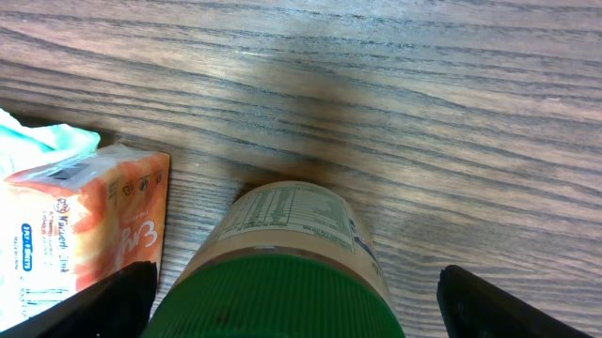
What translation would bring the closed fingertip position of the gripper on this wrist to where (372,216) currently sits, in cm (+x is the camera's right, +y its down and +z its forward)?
(3.2, -1.4, 3.6)

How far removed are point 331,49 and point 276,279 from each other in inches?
3.43

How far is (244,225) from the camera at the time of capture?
0.289 feet

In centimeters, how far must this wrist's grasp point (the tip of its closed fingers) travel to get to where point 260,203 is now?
2.8

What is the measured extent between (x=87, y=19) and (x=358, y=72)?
0.108 m

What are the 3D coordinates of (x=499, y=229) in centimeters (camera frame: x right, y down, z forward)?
(8.6, 2.6, 12.9)

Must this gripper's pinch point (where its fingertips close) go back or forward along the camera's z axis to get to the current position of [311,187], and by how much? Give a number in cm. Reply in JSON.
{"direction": "forward", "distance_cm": 3.1}

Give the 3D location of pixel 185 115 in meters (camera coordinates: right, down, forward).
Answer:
(-0.046, -0.022, 0.125)

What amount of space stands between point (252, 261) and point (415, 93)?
8.9 cm

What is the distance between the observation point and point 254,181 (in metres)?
0.131

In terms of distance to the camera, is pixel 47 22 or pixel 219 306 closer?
pixel 219 306

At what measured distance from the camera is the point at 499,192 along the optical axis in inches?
4.91

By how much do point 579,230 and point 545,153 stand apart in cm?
3.8

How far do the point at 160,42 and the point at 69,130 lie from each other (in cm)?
4.7

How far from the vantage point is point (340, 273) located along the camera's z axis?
7.2 cm

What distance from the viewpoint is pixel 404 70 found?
0.380ft

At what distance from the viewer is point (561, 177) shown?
0.399ft

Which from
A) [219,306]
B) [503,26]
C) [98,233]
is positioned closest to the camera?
[219,306]

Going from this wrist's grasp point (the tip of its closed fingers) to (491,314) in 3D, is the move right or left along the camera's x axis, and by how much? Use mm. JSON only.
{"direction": "right", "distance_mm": 45}

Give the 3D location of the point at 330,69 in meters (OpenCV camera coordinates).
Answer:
(0.012, -0.038, 0.117)

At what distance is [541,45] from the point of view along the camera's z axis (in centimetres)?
11.0

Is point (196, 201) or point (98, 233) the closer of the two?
point (98, 233)

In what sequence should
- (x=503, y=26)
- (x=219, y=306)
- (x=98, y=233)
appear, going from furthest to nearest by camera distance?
(x=503, y=26), (x=98, y=233), (x=219, y=306)

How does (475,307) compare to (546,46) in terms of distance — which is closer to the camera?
(475,307)

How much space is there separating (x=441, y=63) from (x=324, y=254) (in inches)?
3.39

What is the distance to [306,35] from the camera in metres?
0.115

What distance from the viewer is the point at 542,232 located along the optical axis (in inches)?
5.03
